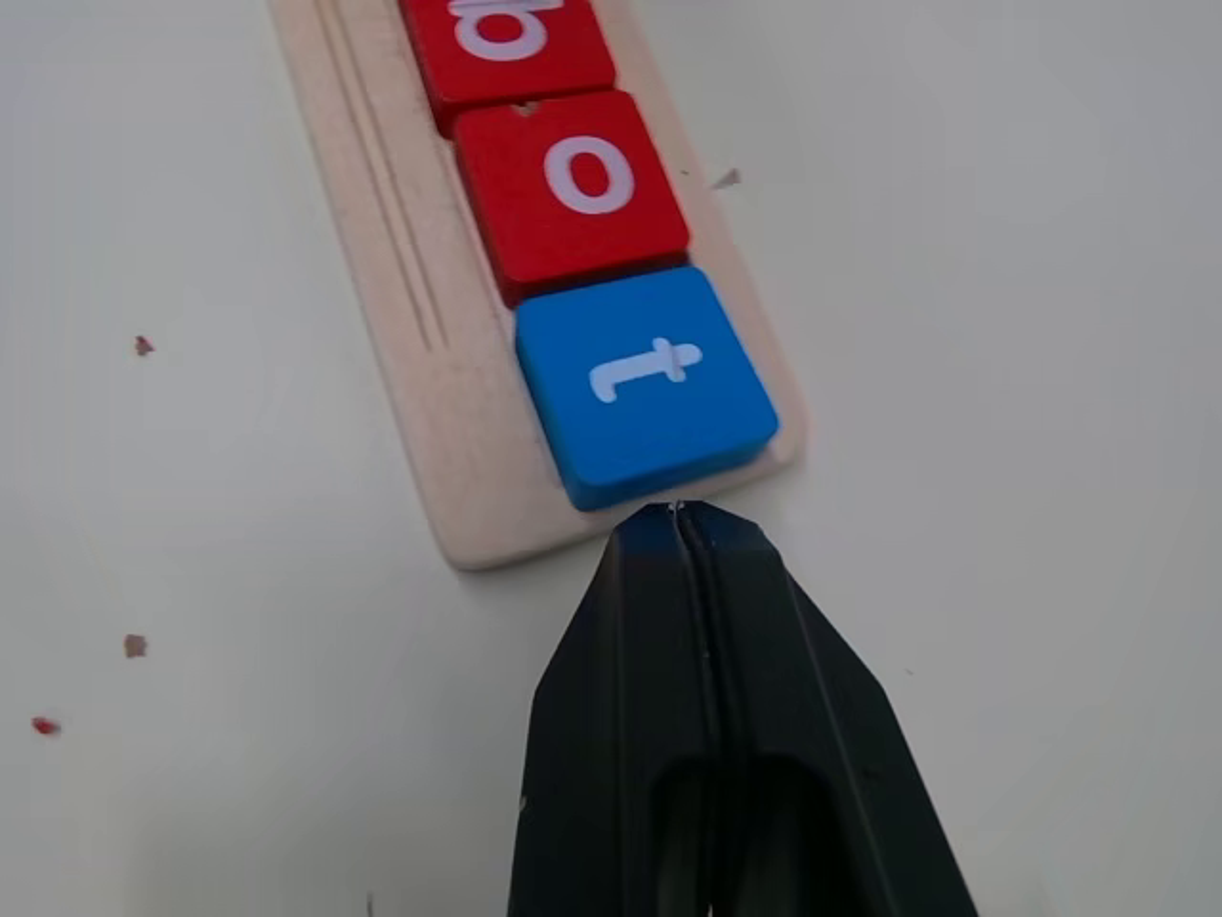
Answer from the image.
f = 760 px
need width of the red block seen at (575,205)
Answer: Roughly 2.8 cm
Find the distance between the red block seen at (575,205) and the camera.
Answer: Roughly 10.4 cm
